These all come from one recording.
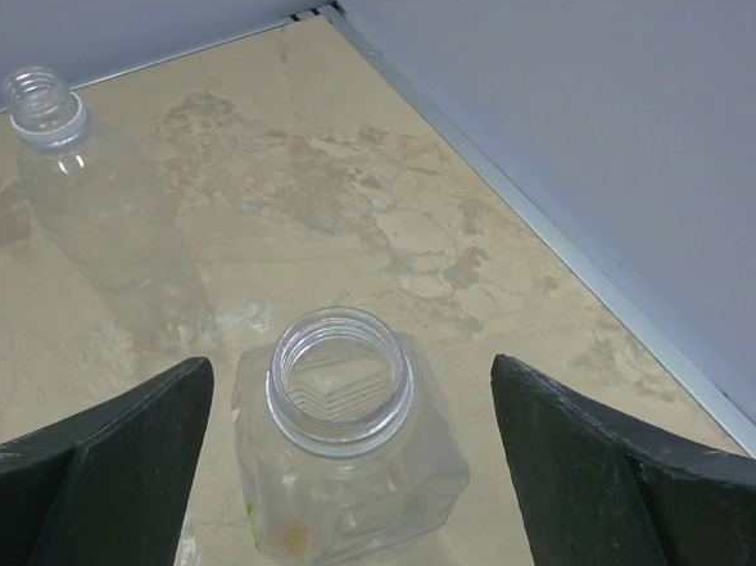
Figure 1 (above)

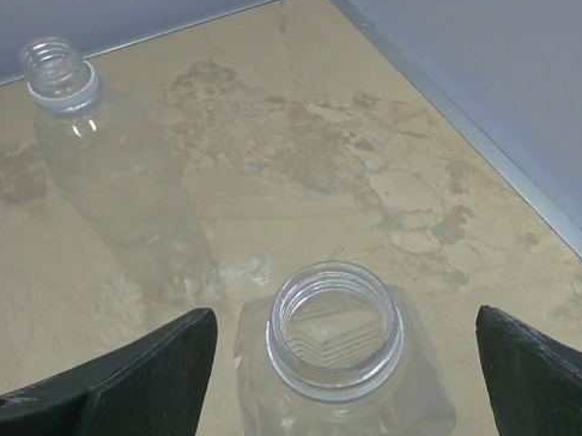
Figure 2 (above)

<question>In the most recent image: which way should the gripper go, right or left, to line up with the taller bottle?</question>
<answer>left</answer>
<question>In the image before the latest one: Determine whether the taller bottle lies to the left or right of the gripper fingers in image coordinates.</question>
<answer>left</answer>
